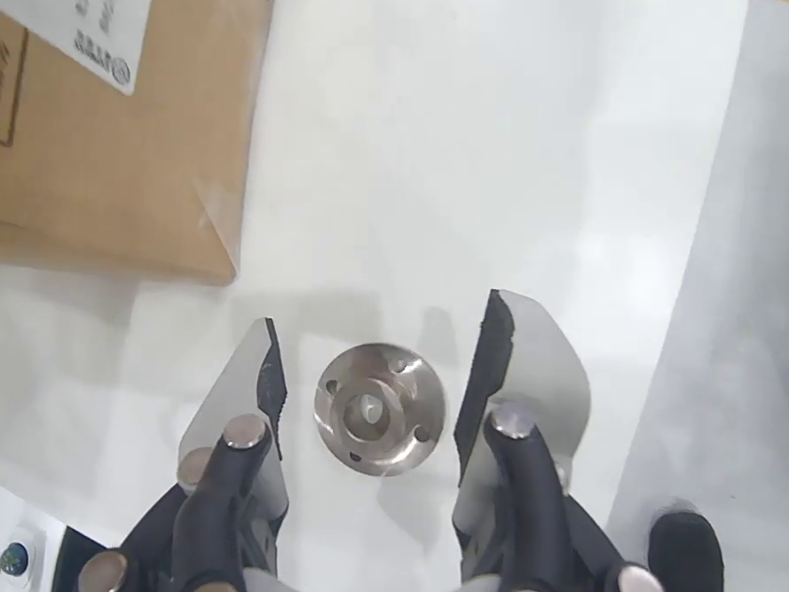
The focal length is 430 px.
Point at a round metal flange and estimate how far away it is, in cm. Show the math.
Position in the image: (379, 398)
Opposite edges: (379, 343), (379, 475)
Size in pixels = 475 − 343 = 132 px
Real size ≈ 5.5 cm
Distance = focal length × real size / size in pixels = 430 × 5.5 / 132 = 17.9 cm
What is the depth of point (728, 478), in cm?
68.8
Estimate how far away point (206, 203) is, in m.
0.17
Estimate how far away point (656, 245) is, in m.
0.16
